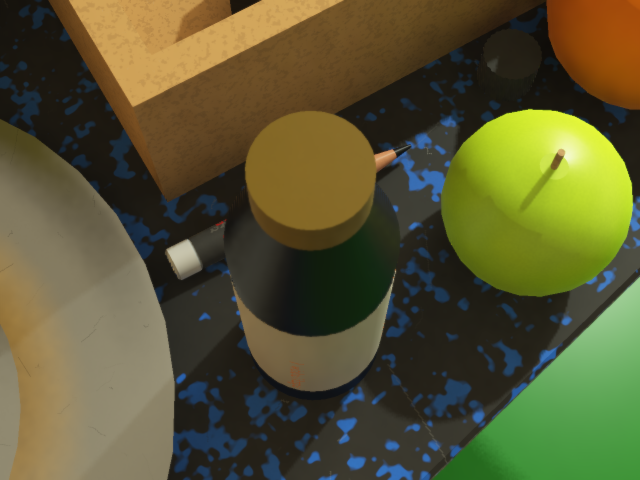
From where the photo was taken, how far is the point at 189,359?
1.160 ft

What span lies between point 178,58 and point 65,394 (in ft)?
0.40

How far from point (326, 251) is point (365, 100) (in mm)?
166

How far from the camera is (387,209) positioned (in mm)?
258

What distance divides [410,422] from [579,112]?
0.464ft

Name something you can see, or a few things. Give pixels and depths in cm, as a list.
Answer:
- bottle [312, 254]: 23.7 cm

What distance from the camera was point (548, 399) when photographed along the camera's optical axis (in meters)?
1.10

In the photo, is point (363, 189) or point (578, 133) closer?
point (363, 189)

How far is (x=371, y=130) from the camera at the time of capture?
15.22 inches

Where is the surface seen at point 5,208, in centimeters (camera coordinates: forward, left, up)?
(36.2, 11.6, 1.2)

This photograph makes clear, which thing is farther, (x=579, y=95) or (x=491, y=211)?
(x=579, y=95)

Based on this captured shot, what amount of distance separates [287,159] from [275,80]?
0.12 m

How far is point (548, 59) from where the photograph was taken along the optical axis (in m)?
0.40

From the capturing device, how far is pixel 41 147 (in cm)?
36.8

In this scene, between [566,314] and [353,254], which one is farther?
[566,314]

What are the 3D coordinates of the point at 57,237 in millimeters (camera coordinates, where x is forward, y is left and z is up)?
(357, 95, 1)

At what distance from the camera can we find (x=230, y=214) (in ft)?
0.86

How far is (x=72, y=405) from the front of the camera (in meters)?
0.34
